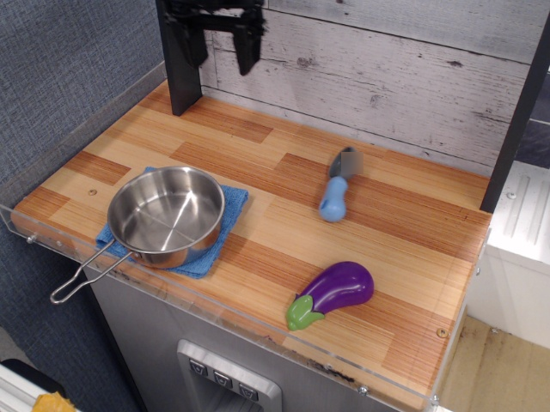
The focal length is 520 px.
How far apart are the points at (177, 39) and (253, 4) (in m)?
0.09
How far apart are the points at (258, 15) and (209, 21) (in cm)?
5.0
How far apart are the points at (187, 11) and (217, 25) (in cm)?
3.8
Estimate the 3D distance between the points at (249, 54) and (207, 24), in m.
0.05
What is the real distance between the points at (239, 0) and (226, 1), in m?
0.01
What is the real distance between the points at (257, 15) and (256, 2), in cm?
1.1
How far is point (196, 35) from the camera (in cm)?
48.8
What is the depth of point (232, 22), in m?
0.45
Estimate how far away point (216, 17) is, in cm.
45.9
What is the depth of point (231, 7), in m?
0.43
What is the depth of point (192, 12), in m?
0.47
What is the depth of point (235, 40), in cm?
45.0
